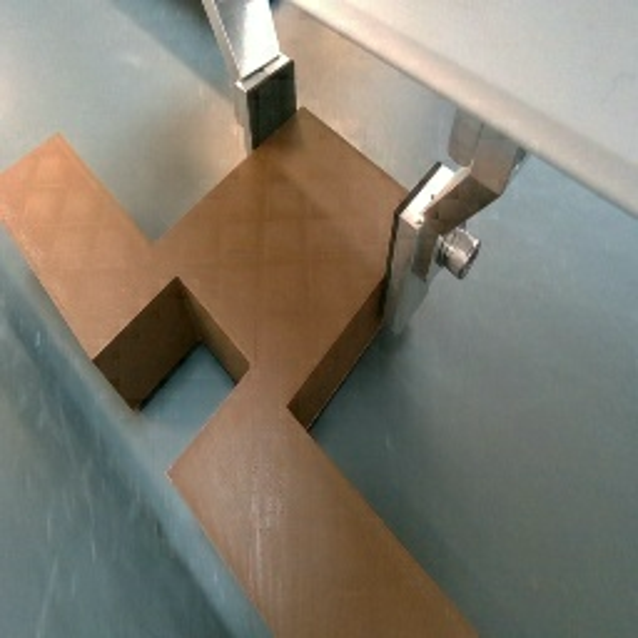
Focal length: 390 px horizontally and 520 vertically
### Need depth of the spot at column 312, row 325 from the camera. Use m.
0.12

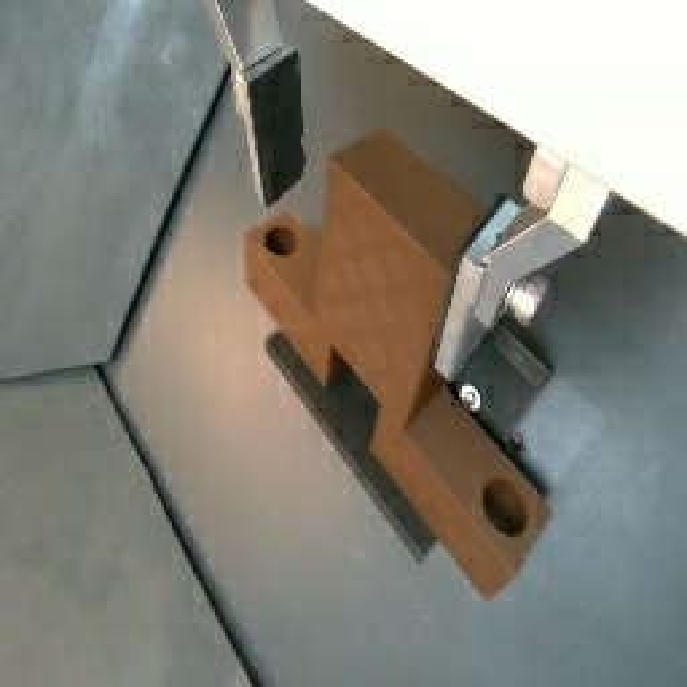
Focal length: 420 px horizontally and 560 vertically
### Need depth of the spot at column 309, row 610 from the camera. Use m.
0.26

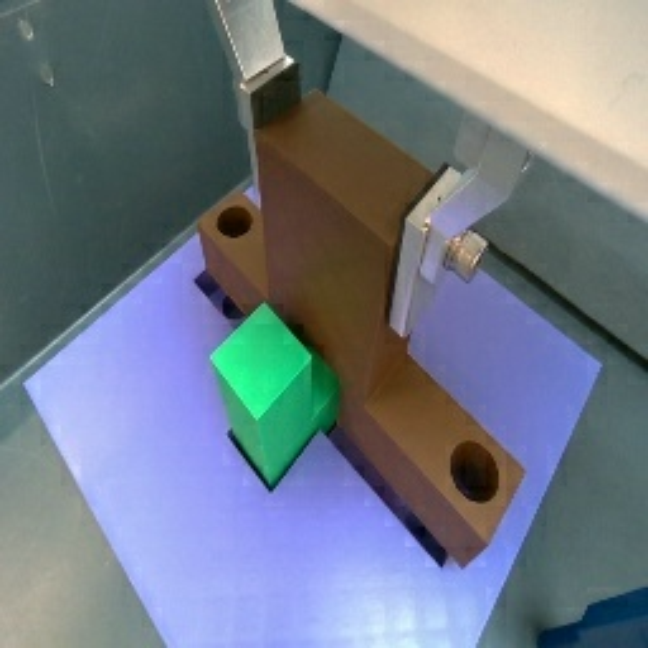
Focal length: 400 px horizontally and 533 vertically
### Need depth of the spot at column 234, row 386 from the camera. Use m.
0.16

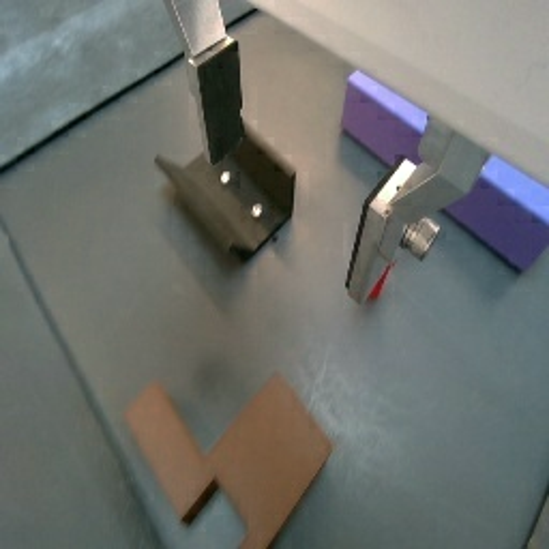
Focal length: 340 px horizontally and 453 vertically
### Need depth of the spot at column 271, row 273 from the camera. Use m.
0.33

